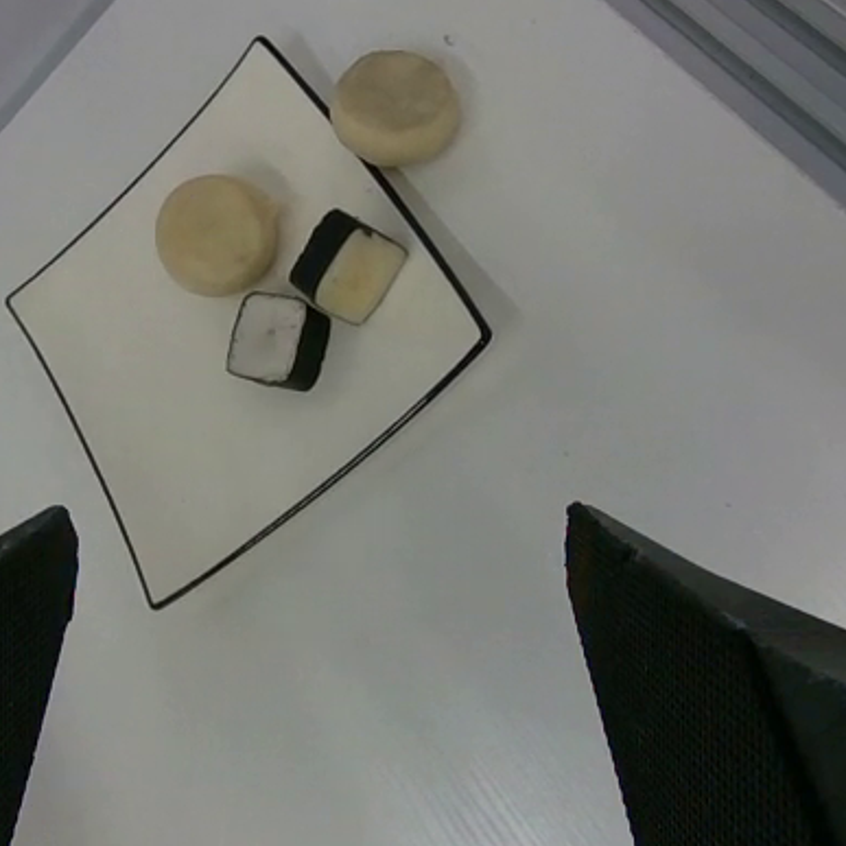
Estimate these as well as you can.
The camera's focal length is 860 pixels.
How far must the jaws travel forward to reach the level of the plate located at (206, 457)? Use a full sentence.
In the pointing direction, the distance still to close between the jaws and the plate is 18.6 centimetres.
how much to nudge the hand left or right for the plate
Use a full sentence.
The arm's lateral step to align the jaws with the plate is 5.8 centimetres to the left.
